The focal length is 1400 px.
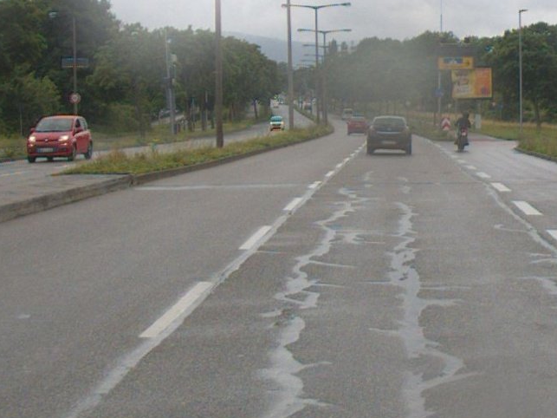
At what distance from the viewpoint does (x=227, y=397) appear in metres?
7.64

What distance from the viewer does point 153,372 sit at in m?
8.27

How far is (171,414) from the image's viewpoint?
718cm

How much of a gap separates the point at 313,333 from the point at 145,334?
1132 millimetres

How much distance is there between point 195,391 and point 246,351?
1302 millimetres

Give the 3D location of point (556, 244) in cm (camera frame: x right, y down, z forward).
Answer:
(320, 39, 1596)

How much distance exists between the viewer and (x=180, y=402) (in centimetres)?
748

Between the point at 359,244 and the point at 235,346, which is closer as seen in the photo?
the point at 235,346

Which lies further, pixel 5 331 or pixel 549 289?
pixel 549 289

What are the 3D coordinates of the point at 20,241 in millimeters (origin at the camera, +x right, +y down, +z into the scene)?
(-2875, 337, 16075)

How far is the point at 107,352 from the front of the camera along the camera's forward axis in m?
8.95

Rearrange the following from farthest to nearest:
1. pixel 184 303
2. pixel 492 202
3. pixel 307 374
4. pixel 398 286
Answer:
pixel 492 202 → pixel 398 286 → pixel 184 303 → pixel 307 374

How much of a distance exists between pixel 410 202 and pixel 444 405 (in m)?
15.8

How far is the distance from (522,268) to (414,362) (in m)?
5.31

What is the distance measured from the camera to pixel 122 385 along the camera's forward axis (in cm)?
792

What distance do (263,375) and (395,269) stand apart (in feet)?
19.3

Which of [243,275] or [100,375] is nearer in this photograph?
[100,375]

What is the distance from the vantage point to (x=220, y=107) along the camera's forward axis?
4700cm

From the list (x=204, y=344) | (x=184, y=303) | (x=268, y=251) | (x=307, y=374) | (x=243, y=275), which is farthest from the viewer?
(x=268, y=251)

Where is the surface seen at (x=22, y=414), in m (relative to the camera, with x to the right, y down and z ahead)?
(-1.27, 0.97, 7.21)

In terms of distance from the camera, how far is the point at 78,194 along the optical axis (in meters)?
22.9

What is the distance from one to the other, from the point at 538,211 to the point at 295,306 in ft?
36.2

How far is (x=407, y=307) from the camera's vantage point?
11.0m
